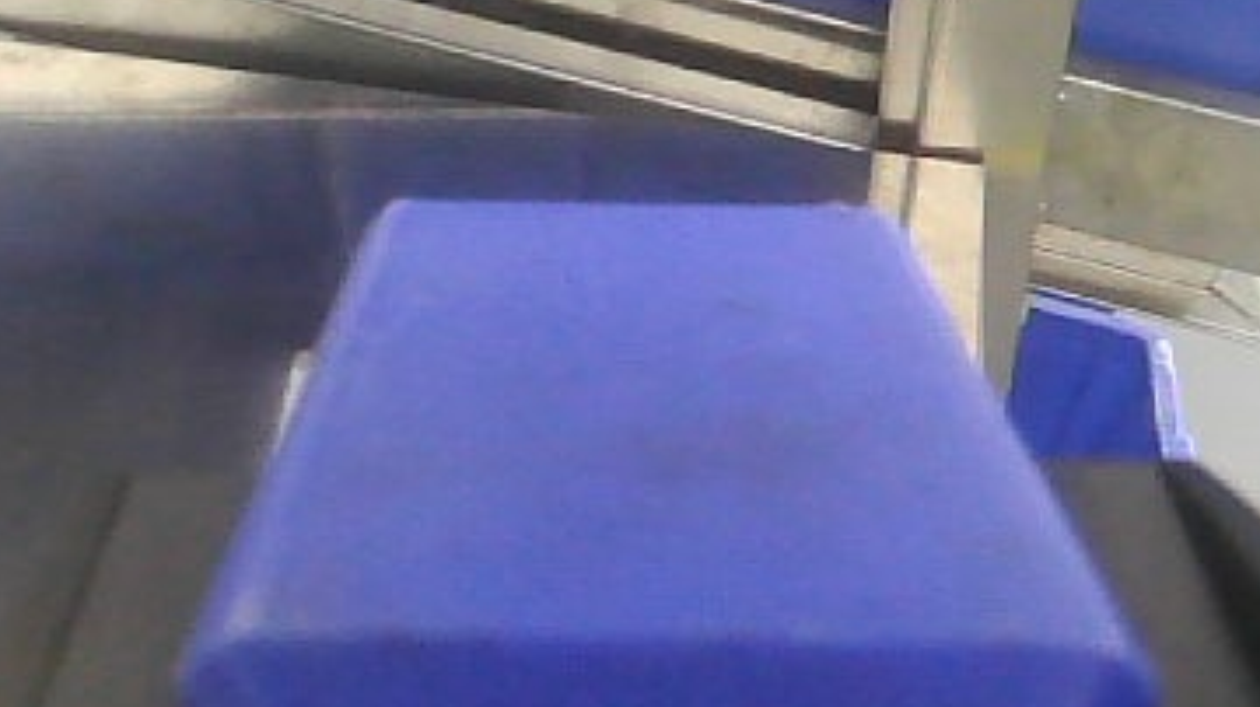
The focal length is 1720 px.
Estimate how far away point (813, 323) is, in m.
0.101
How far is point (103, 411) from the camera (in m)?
0.494
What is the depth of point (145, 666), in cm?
8.8
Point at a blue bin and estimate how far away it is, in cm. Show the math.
Pixel: (663, 652)
Opposite edges: (208, 609), (1111, 609)
Size in pixels = 1111 - 208 = 903 px
True size: about 3.9 cm
Distance = focal length * true size / size in pixels = 1720 * 3.9 / 903 = 7.4 cm
